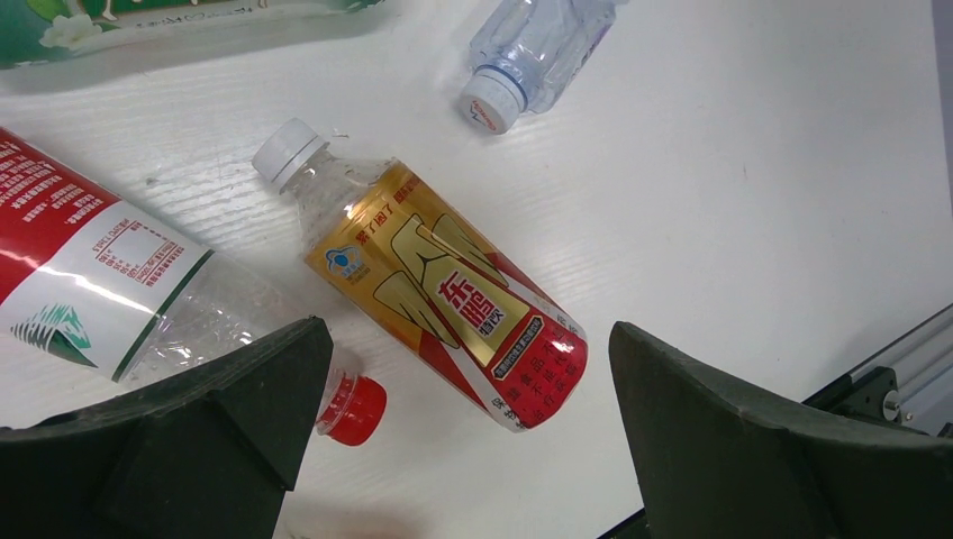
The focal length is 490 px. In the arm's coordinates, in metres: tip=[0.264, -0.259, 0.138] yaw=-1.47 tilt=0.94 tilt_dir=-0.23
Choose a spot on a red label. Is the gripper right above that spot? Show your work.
Red label: pixel (51, 199)
Where the gripper would land: (407, 309)
Gap right in the image ≈ -0.124 m
Gap up in the image ≈ 0.041 m
Image right, in the arm's axes = (cos(yaw), sin(yaw)) = (cos(-1.47), sin(-1.47)) = (0.101, -0.995)
Image up, in the arm's axes = (-sin(yaw), cos(yaw)) = (0.995, 0.101)
Move = gap right × image right + gap up × image up = -0.124 × (0.101, -0.995) + 0.041 × (0.995, 0.101) = (0.028, 0.128) m
Goal = tip + move = (0.264, -0.259) + (0.028, 0.128) = (0.292, -0.131) m
Length of the move = √(0.028² + 0.128²) = 0.131 m
Lined up (within 0.02 m)? 0.131 ≥ 0.02, so no
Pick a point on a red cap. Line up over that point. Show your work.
Red cap: pixel (359, 403)
Where the gripper would land: (407, 309)
Gap right in the image ≈ -0.018 m
Gap up in the image ≈ -0.045 m
Image right, in the arm's axes = (cos(yaw), sin(yaw)) = (cos(-1.47), sin(-1.47)) = (0.101, -0.995)
Image up, in the arm's axes = (-sin(yaw), cos(yaw)) = (0.995, 0.101)
Move = gap right × image right + gap up × image up = -0.018 × (0.101, -0.995) + (-0.045) × (0.995, 0.101) = (-0.047, 0.013) m
Goal = tip + move = (0.264, -0.259) + (-0.047, 0.013) = (0.217, -0.246) m
Length of the move = √((-0.047)² + 0.013²) = 0.049 m
Lined up to begin with (within 0.02 m)? 0.049 ≥ 0.02, so no
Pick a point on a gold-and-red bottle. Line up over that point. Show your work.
Gold-and-red bottle: pixel (395, 247)
Where the gripper would land: (407, 309)
Gap right in the image ≈ -0.006 m
Gap up in the image ≈ 0.027 m
Image right, in the arm's axes = (cos(yaw), sin(yaw)) = (cos(-1.47), sin(-1.47)) = (0.101, -0.995)
Image up, in the arm's axes = (-sin(yaw), cos(yaw)) = (0.995, 0.101)
Move = gap right × image right + gap up × image up = -0.006 × (0.101, -0.995) + 0.027 × (0.995, 0.101) = (0.026, 0.009) m
Goal = tip + move = (0.264, -0.259) + (0.026, 0.009) = (0.290, -0.250) m
Length of the move = √(0.026² + 0.009²) = 0.028 m
Lined up to begin with (within 0.02 m)? 0.028 ≥ 0.02, so no
